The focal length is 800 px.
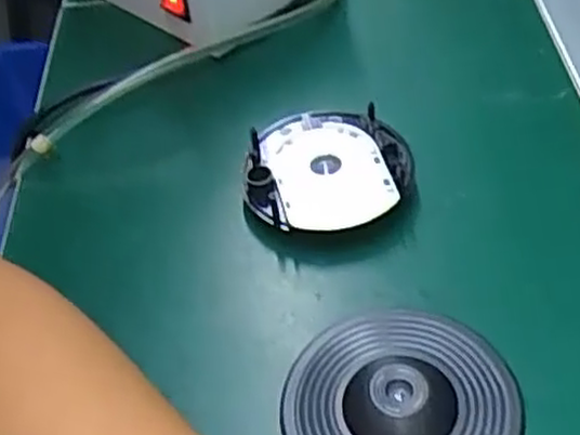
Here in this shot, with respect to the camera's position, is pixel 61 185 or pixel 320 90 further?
pixel 320 90

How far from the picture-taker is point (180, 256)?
459mm

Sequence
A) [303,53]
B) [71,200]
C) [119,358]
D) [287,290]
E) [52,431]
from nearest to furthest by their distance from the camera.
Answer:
1. [52,431]
2. [119,358]
3. [287,290]
4. [71,200]
5. [303,53]

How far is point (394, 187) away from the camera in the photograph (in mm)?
435

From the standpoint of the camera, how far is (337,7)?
57.9cm

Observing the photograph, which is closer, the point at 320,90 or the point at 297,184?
the point at 297,184

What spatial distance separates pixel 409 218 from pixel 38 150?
228mm

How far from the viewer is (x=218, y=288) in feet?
1.411

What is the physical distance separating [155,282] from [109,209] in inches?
2.47

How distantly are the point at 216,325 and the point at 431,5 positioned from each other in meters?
0.334

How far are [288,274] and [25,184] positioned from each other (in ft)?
0.588

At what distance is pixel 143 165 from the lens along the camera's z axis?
1.650ft

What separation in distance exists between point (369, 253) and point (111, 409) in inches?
6.83

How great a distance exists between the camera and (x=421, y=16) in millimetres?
624

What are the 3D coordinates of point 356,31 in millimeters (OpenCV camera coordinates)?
(52, -145, 626)

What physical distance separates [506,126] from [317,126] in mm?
123

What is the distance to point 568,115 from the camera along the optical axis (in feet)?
1.637

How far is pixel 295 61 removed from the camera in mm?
568

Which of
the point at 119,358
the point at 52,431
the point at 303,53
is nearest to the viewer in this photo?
the point at 52,431

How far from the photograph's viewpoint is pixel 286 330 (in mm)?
397

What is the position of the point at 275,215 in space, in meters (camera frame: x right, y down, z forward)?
(-0.008, -0.001, 0.438)

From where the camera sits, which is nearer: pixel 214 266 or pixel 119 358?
pixel 119 358

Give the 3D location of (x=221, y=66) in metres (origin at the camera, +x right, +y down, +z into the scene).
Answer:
(-0.048, -0.105, 0.560)
